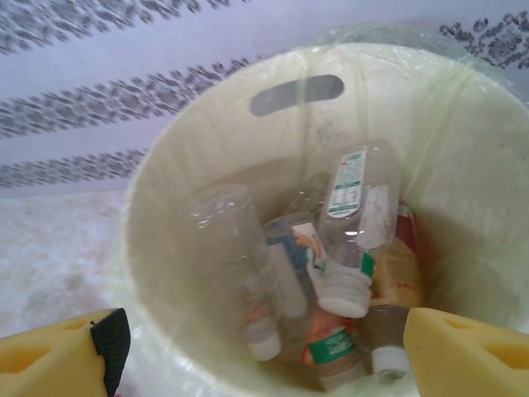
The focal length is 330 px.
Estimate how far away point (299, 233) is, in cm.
30.7
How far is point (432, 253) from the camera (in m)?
0.330
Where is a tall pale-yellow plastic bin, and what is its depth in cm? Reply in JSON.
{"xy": [455, 120], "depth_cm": 24.8}
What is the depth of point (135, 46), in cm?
40.0
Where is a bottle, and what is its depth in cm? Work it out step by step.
Pixel: (359, 215)
Endpoints: (321, 216), (392, 236)
Apparent size = √((392 - 321)² + (236 - 216)²) = 74 px
Real size ≈ 6.9 cm
Distance = focal length × real size / apparent size = 330 × 6.9 / 74 = 30.8 cm
